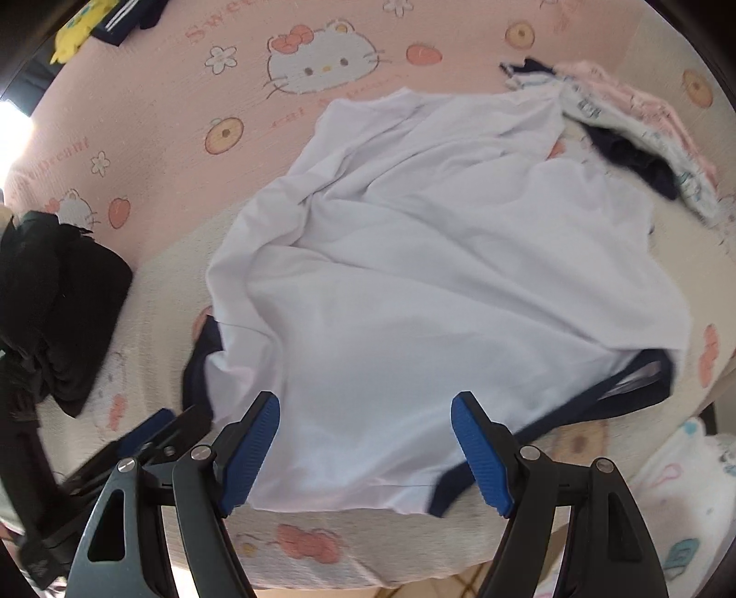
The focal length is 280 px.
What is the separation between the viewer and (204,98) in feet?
1.01

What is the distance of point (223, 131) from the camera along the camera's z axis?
0.33m

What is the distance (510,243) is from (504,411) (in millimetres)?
117

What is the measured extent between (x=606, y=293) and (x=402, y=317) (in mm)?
154

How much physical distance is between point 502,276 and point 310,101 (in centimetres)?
37.7

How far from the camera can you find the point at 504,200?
19.1cm

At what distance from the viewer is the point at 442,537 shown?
0.14 m

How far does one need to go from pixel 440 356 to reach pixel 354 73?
45.6cm

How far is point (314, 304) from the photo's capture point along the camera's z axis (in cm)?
20.4

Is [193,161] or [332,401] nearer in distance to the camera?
[332,401]

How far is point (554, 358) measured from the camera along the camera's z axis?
6.06 inches

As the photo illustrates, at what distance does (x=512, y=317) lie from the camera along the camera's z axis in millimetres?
168

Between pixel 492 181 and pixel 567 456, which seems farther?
pixel 492 181

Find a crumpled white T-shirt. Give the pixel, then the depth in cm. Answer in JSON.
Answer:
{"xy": [437, 276], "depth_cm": 19.4}

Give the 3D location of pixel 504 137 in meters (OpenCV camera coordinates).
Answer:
(0.143, -0.183, 0.222)

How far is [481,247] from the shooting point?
0.626ft

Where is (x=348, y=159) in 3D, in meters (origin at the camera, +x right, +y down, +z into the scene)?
(-0.017, -0.164, 0.266)
